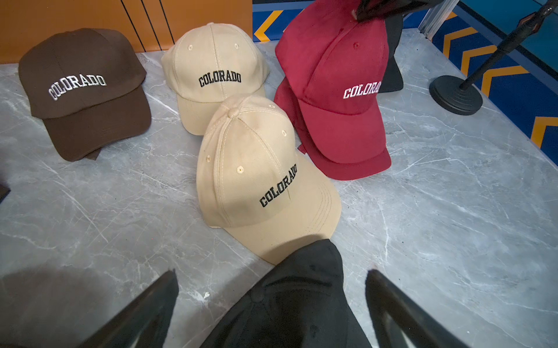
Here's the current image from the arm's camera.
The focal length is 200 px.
> If the brown cap at <82, 73> were pushed sideways until it fit snugly against the beige cap at <214, 64>, which way would it travel in the photo, right or left?
A) right
B) left
A
> Say someone nudges the brown cap at <82, 73> straight toward the middle of the picture. Would it slide left or right?
A) right
B) left
A
